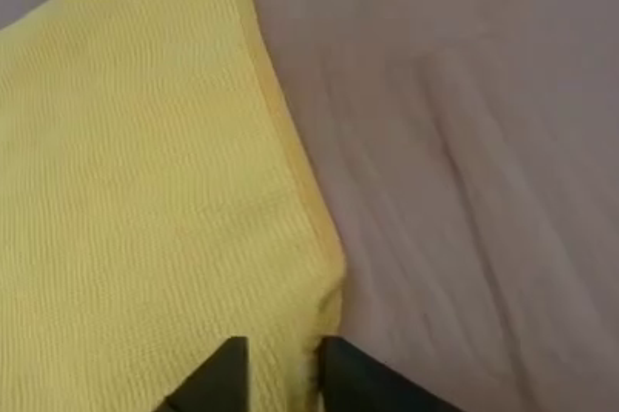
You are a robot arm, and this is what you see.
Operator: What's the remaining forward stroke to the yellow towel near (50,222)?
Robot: approximately 6.9 centimetres
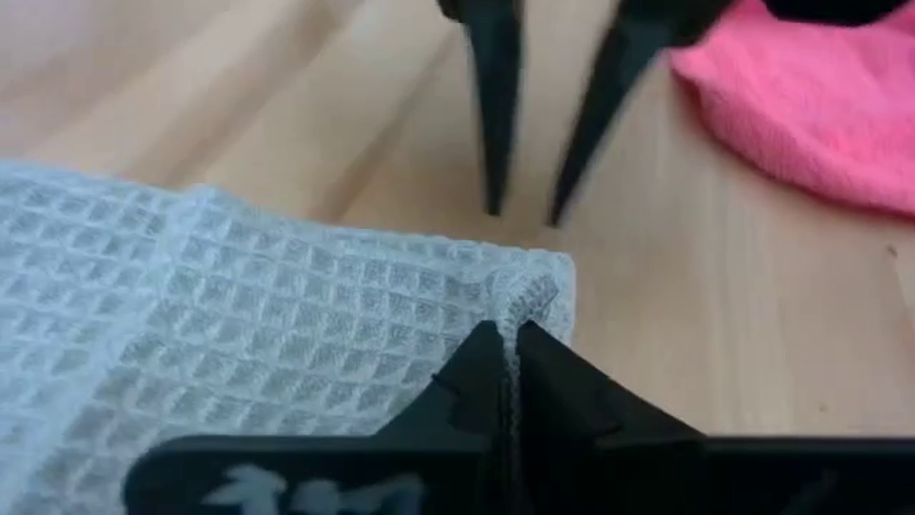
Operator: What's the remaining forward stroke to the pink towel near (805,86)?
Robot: approximately 13.7 centimetres
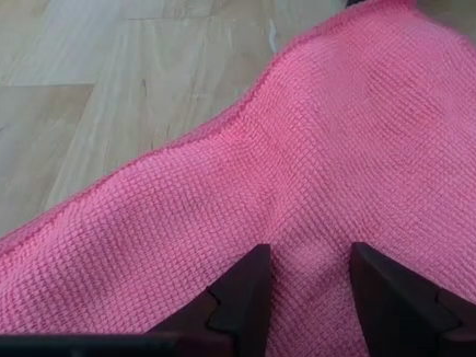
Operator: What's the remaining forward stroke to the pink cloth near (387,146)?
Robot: approximately 2.4 centimetres
